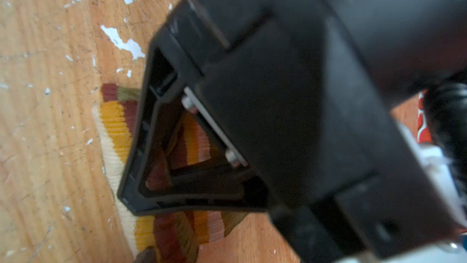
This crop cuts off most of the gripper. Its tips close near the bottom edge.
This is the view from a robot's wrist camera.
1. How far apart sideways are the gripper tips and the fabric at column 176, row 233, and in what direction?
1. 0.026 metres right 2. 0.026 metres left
2
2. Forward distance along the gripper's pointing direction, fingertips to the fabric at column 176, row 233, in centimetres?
1.5 centimetres.
